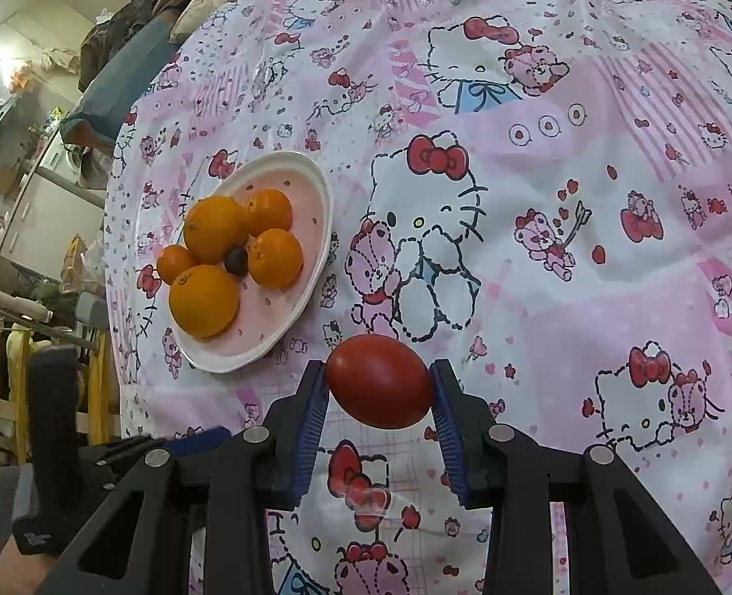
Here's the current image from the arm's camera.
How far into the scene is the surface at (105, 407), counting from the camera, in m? 1.094 meters
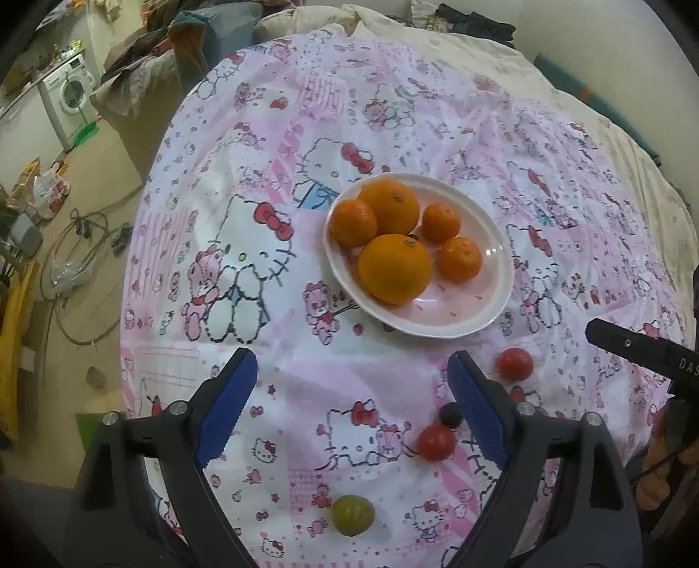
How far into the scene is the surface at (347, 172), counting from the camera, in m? 0.301 meters
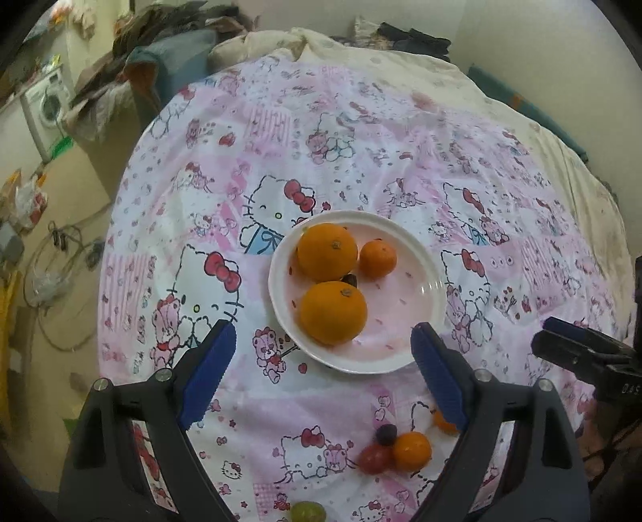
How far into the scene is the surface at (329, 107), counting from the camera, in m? 0.431 meters
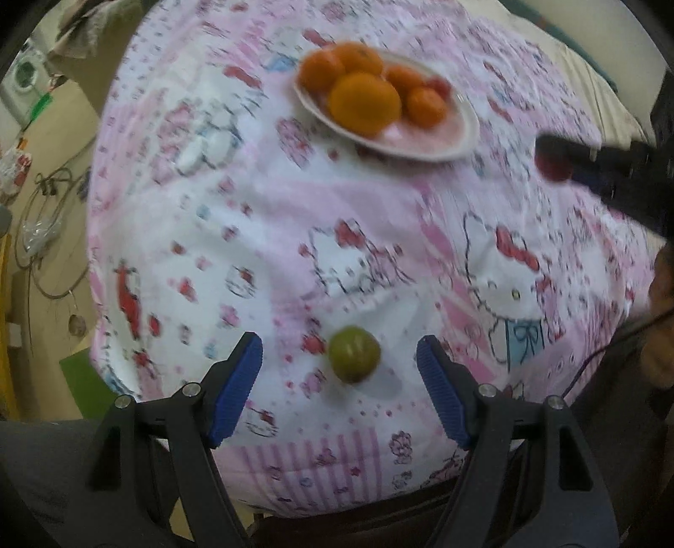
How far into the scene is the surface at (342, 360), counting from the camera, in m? 0.130 meters
